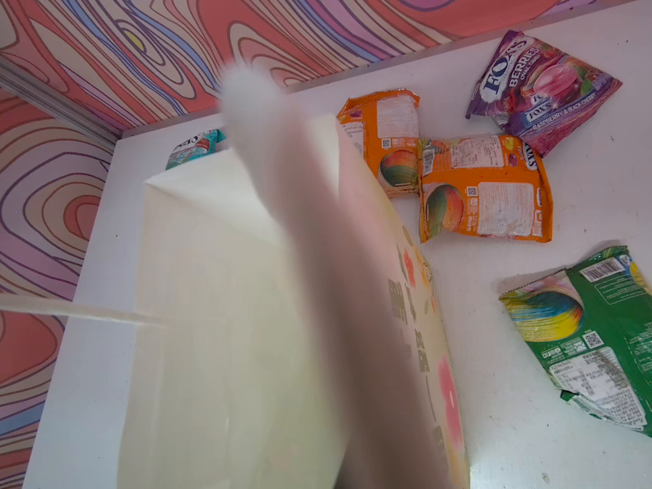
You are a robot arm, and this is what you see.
Which way would a fan aimed from the orange pouch @ <485, 187> at the green pouch @ <615, 353> push the air, right or left as seen by the camera?
right
Which of the orange pouch @ <485, 187> or the green pouch @ <615, 353> survives longer if the picture is cropped upward from its bottom?
the orange pouch
Does moving the green pouch @ <615, 353> rightward, as the camera sees it, eat into the gap between it and the orange pouch @ <485, 187>?
no
